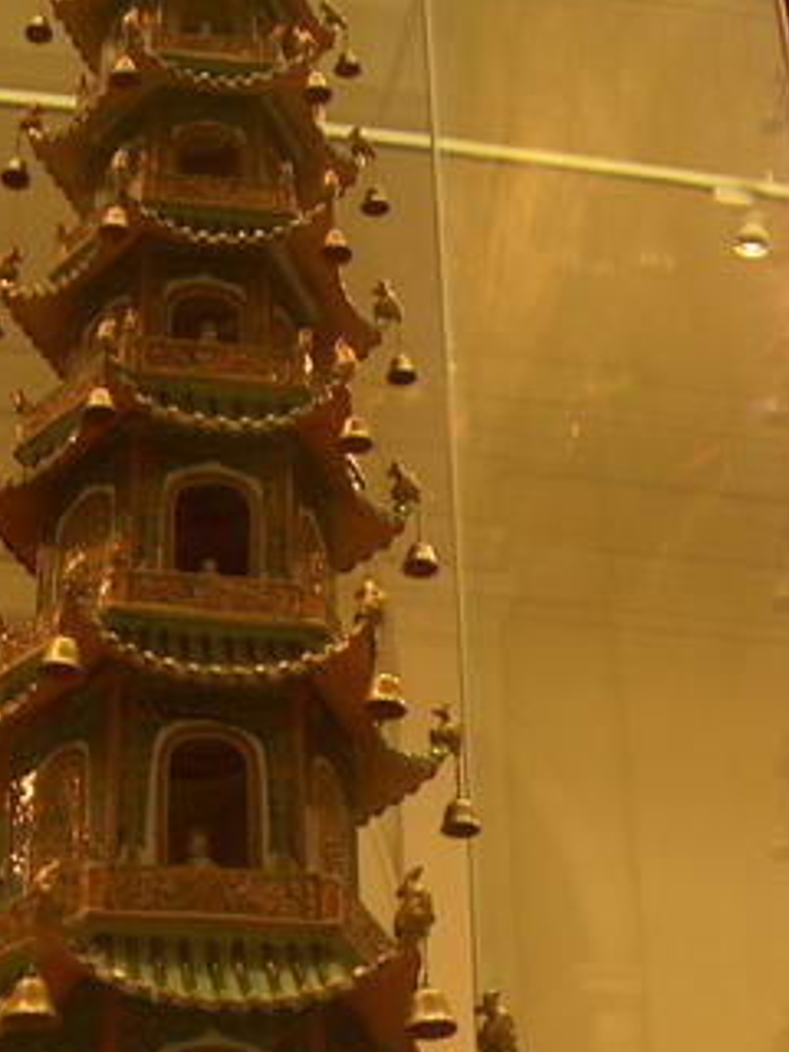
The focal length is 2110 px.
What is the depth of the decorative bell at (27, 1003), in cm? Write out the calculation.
Endpoints: (30, 972), (30, 1028)
Physical size ≈ 4.2 cm
Apparent size = 1028 − 972 = 56 px
Distance = focal length × physical size ÷ apparent size = 2110 × 4.2 ÷ 56 = 158.2 cm
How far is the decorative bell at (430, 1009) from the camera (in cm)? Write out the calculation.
Endpoints: (432, 985), (432, 1042)
Physical size ≈ 4.4 cm
Apparent size = 1042 − 985 = 57 px
Distance = focal length × physical size ÷ apparent size = 2110 × 4.4 ÷ 57 = 162.9 cm
